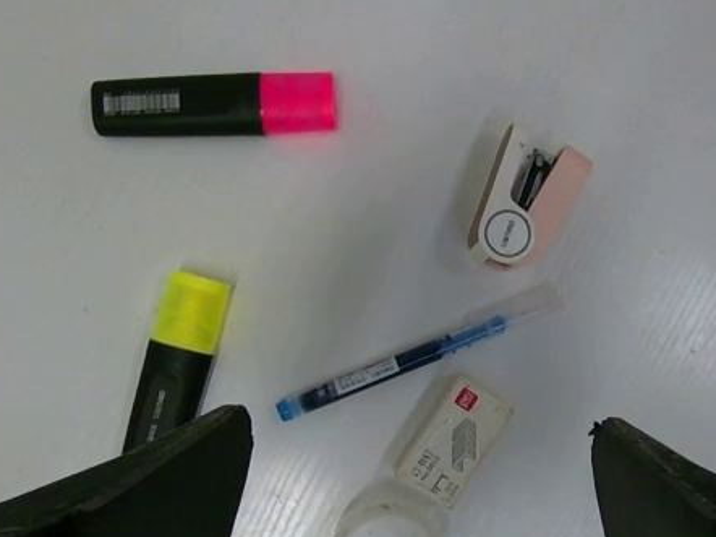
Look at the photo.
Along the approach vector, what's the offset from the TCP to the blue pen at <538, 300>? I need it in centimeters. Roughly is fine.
Approx. 13 centimeters
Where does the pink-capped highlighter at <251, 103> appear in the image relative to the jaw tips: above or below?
Above
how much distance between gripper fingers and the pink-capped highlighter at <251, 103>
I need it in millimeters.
Approx. 195 millimeters
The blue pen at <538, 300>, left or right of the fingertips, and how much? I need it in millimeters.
50 millimeters to the right
